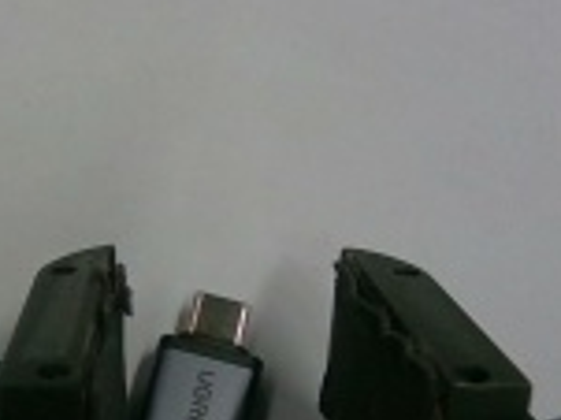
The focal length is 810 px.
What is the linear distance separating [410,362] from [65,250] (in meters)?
0.060

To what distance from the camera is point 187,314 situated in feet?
0.376

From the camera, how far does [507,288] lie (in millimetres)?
130

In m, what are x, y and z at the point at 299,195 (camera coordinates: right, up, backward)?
(0.002, 0.002, -0.130)

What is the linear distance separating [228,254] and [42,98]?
4.0 cm

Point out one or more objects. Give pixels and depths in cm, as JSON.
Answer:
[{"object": "small grey adapter", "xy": [202, 410], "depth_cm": 10.3}]

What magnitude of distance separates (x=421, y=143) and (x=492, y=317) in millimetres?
32

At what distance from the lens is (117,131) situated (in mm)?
128

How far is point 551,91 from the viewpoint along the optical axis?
153mm

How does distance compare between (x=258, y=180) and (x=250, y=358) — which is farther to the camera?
(x=258, y=180)

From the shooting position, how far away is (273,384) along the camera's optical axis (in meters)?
0.113

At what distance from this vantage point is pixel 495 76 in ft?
0.498

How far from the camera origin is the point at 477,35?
15.6 centimetres

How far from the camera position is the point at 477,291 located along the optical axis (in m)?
0.128

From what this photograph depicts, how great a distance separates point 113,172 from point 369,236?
41 mm

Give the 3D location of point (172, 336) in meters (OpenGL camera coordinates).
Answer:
(-0.015, -0.017, -0.107)
